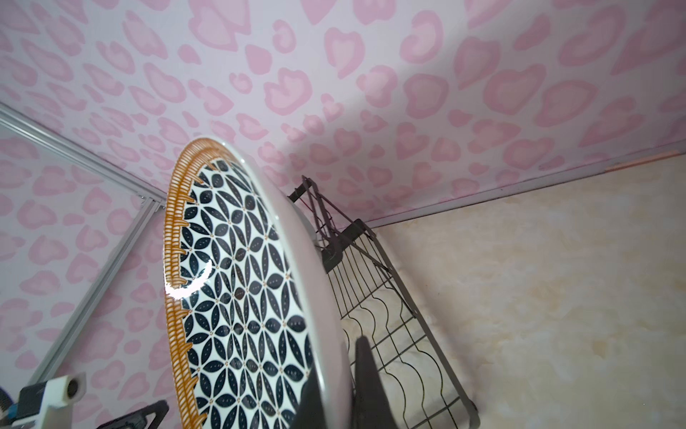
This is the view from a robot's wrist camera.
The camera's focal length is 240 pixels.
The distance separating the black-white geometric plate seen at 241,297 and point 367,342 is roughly 11 centimetres.
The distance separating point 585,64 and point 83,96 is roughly 87 centimetres.
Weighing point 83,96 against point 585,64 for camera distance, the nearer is point 585,64.
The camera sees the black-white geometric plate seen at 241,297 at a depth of 17 centimetres.
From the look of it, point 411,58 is 34 centimetres from the camera.
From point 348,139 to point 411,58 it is 17 centimetres.
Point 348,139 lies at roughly 47 centimetres from the camera.
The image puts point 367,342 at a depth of 10 centimetres.
